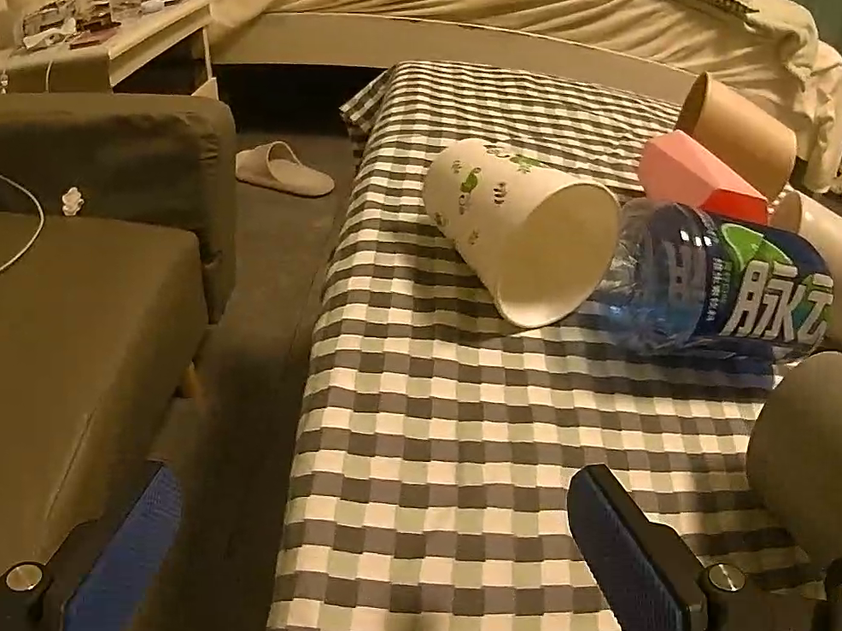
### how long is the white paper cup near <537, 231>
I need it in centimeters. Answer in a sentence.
Tip to tip, the white paper cup near <537, 231> measures about 9.3 centimeters.

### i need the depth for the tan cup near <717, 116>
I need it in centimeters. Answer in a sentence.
Relative to the camera, the tan cup near <717, 116> sits at a depth of 29.2 centimeters.

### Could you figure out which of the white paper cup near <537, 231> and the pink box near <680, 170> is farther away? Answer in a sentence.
Between the white paper cup near <537, 231> and the pink box near <680, 170>, the one lying at greater depth is the pink box.

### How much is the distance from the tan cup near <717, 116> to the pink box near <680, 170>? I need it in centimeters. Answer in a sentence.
A straight line from the tan cup near <717, 116> to the pink box near <680, 170> would be 9.4 centimeters long.

